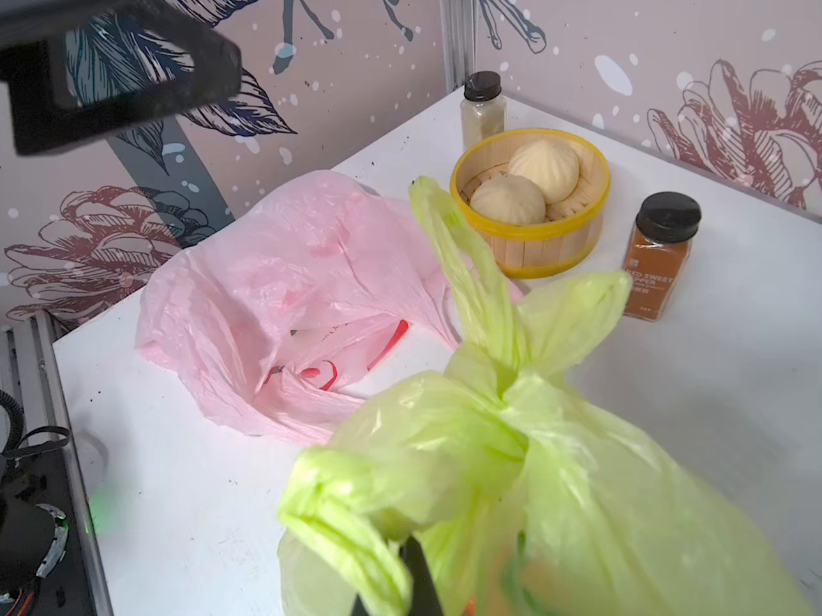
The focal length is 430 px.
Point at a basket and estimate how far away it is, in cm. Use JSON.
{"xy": [544, 249], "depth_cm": 42.5}
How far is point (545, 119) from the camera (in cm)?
61.2
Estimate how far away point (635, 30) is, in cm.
52.4
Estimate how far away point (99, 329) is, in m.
0.53
